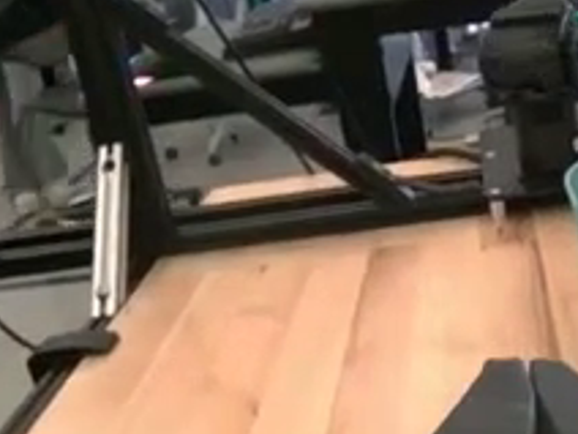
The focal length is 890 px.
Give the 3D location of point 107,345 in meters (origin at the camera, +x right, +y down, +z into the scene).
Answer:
(-0.124, 0.092, 0.660)

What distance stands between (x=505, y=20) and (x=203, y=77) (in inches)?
10.16

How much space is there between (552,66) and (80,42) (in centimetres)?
37.6

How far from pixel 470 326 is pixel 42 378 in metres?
0.296

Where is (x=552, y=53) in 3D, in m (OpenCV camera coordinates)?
(0.208, -0.129, 0.676)

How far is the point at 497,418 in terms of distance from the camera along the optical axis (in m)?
0.083

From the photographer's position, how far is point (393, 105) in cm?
129.5

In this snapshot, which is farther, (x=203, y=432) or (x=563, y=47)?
(x=563, y=47)

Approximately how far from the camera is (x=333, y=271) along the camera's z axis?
2.306 ft

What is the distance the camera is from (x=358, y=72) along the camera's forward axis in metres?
1.256

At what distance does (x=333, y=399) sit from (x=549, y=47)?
1.098 feet

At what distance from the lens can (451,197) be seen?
29.87 inches

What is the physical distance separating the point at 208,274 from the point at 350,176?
5.77 inches

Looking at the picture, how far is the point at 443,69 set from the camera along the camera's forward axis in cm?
141.0

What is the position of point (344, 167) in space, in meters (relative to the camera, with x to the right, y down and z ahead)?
(0.052, -0.042, 0.776)

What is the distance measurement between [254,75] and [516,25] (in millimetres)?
650

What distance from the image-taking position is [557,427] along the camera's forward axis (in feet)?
0.266

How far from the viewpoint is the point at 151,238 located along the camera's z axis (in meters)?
0.808

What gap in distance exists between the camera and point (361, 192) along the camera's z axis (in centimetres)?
80.4
